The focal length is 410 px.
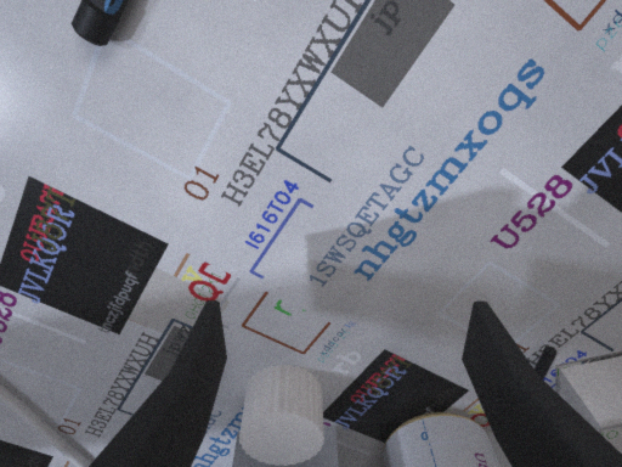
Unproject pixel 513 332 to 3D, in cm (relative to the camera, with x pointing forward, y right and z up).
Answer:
(17.6, 8.7, -4.3)

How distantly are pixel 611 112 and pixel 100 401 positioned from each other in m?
0.238

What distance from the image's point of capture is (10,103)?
0.417 ft

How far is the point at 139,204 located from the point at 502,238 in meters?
0.133

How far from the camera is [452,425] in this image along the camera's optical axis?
0.190 m

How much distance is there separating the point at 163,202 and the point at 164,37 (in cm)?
5.3

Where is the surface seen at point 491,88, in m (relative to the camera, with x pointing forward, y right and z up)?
(0.127, 0.056, 0.045)

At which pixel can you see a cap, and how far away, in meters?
(282, 416), 0.163 meters

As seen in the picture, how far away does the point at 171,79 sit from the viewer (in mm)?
124

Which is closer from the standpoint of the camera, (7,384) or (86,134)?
(86,134)

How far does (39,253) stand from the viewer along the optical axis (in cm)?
15.4

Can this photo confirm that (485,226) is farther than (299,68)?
Yes

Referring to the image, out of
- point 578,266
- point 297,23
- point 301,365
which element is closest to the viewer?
point 297,23

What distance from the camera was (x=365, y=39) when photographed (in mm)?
120

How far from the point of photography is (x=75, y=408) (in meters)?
0.196

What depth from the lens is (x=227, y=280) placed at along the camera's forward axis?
0.527ft

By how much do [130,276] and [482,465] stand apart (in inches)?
6.58

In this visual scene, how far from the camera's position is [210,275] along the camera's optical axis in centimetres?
15.9
